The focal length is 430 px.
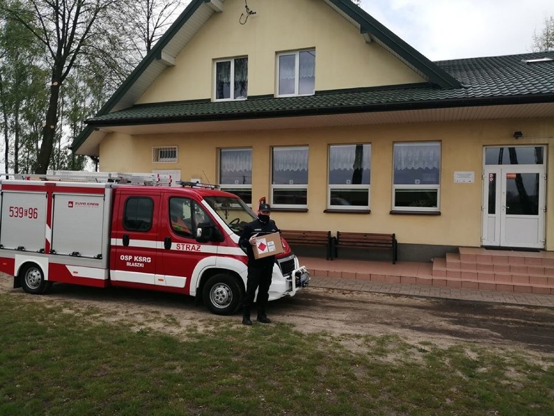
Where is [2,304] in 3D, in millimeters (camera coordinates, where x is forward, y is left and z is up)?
(7598, 4854, -1700)

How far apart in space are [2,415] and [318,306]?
525 centimetres

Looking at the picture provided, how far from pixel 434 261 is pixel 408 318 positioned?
4377 millimetres

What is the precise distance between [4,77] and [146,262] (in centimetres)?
2274

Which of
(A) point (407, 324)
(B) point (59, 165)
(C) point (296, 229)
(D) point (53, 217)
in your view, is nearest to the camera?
(A) point (407, 324)

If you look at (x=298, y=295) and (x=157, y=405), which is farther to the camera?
(x=298, y=295)

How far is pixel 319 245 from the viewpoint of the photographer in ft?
40.9

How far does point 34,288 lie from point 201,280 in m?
3.84

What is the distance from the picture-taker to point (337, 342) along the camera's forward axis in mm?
5785

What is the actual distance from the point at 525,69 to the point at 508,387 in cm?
1112

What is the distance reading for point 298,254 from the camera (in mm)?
13109

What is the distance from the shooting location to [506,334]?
6.50 metres

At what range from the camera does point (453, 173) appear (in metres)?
11.5

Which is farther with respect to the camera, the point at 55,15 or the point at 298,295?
the point at 55,15

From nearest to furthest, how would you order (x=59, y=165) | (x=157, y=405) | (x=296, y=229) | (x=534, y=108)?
(x=157, y=405)
(x=534, y=108)
(x=296, y=229)
(x=59, y=165)

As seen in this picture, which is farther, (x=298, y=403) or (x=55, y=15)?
(x=55, y=15)

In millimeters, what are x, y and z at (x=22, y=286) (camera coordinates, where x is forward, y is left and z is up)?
(8734, 5171, -1585)

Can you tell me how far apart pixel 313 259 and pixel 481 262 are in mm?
4439

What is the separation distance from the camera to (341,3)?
12.3m

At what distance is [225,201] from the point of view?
8.04 metres

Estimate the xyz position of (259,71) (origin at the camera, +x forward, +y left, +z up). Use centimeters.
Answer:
(1404, 56, 446)

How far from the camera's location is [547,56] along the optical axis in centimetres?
1473

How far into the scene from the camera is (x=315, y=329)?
643cm
